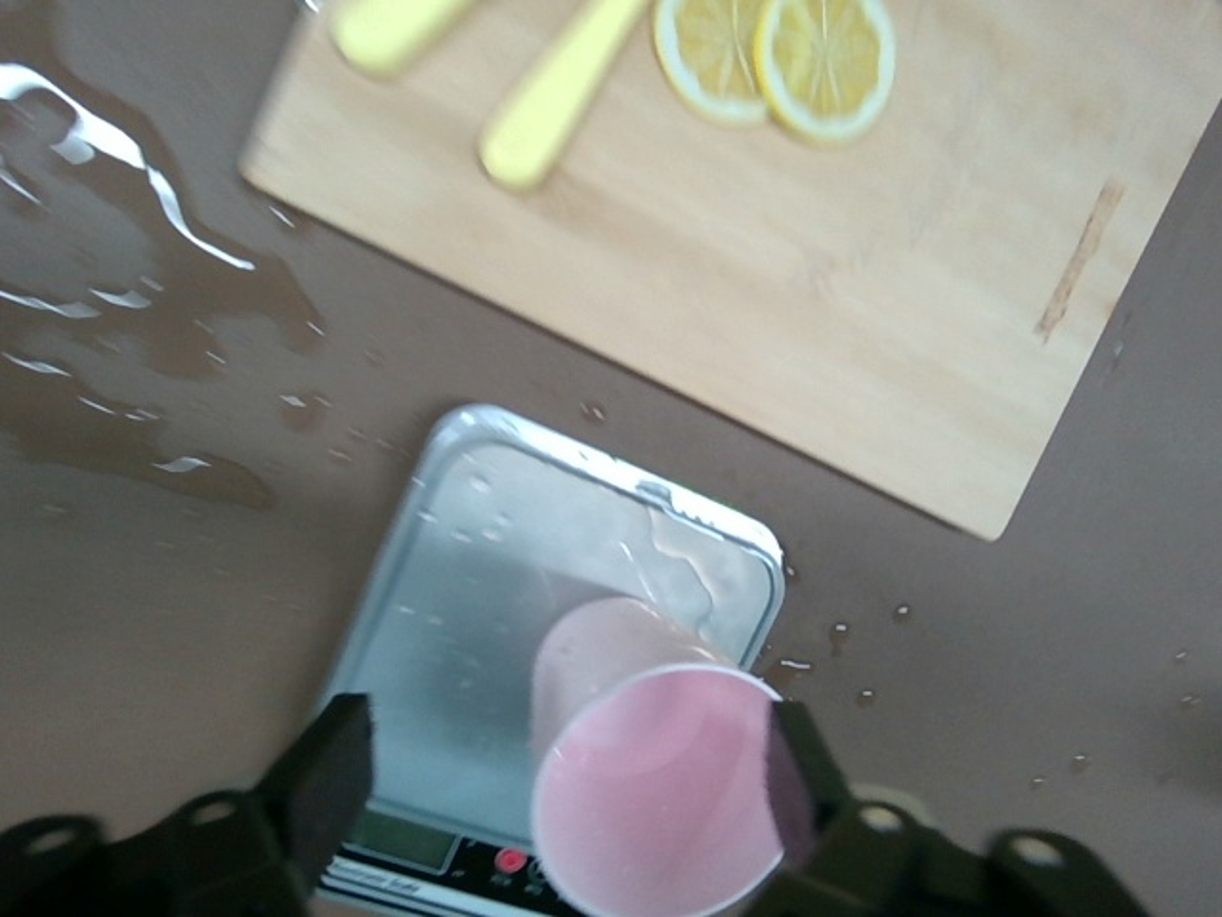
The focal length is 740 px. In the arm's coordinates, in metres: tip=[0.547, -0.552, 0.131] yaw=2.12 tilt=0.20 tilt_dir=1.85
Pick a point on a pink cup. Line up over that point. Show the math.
Pink cup: at (659, 795)
Where the gripper would land: (558, 698)
Offset right in the image ≈ 0.035 m
Offset up in the image ≈ -0.054 m
Image right, in the arm's axes = (cos(yaw), sin(yaw)) = (cos(2.12), sin(2.12)) = (-0.522, 0.853)
Image up, in the arm's axes = (-sin(yaw), cos(yaw)) = (-0.853, -0.522)
Move = offset right × image right + offset up × image up = 0.035 × (-0.522, 0.853) + (-0.054) × (-0.853, -0.522) = (0.028, 0.058) m
Goal = tip + move = (0.547, -0.552) + (0.028, 0.058) = (0.575, -0.494) m
Length of the move = √(0.028² + 0.058²) = 0.064 m
Already lined up (within 0.02 m)? 0.064 ≥ 0.02, so no
